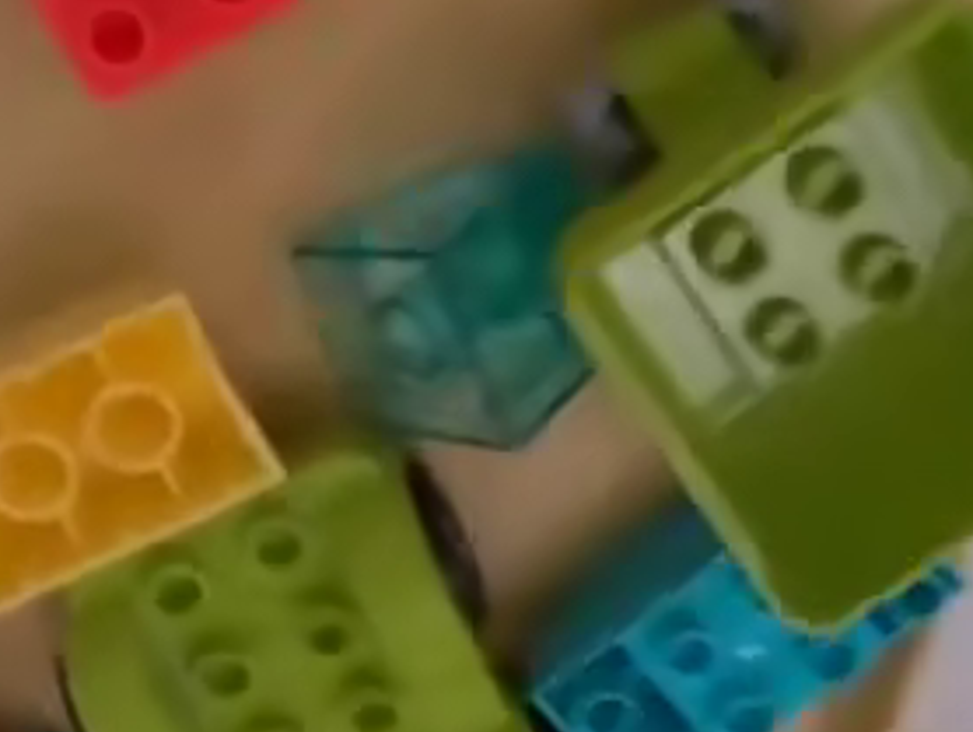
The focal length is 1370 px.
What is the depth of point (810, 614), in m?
0.178
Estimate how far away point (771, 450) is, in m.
0.196
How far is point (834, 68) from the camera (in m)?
0.165
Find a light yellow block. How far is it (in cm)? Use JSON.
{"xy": [85, 457], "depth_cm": 19.3}
